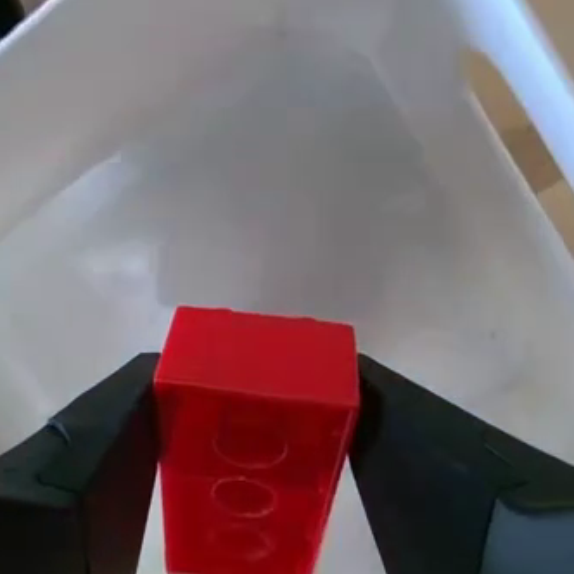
Q: Shift needed to aim at the red block seen at (256, 377), excluding any forward motion? In centimeters, please. Digits only. Positive means left and down.
A: (0.2, -1.0)
